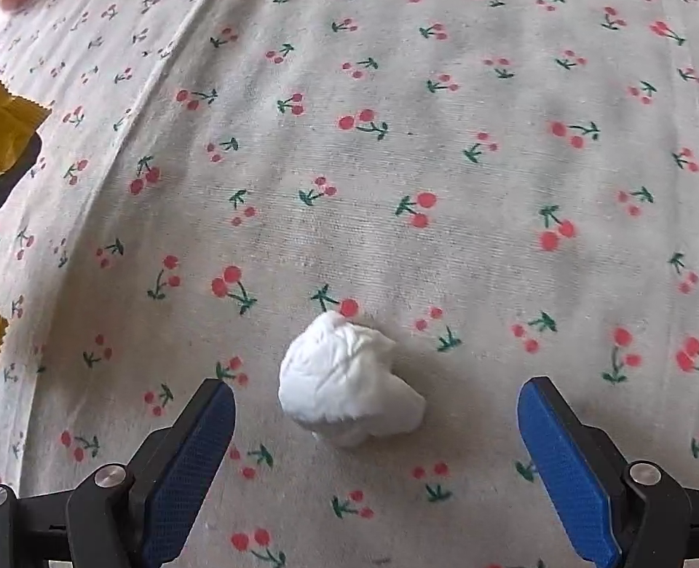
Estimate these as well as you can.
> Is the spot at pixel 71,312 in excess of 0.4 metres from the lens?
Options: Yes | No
No
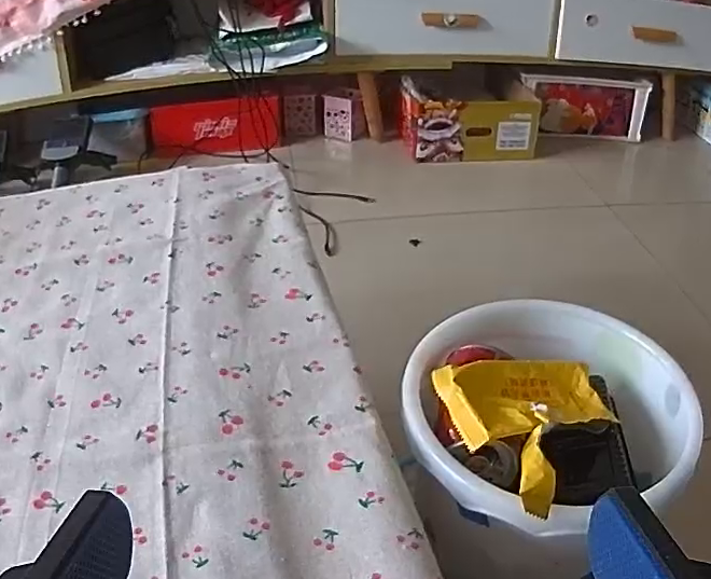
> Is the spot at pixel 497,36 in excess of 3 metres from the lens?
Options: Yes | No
No
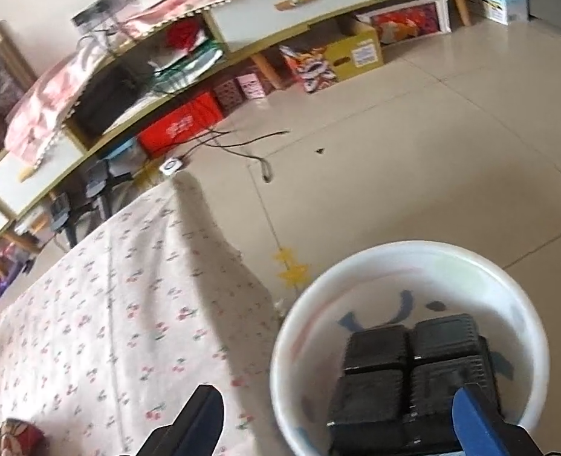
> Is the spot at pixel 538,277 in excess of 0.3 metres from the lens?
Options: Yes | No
Yes
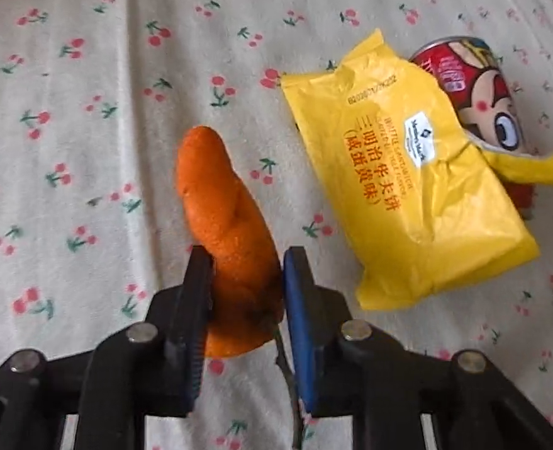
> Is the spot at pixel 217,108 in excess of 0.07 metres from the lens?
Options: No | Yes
Yes
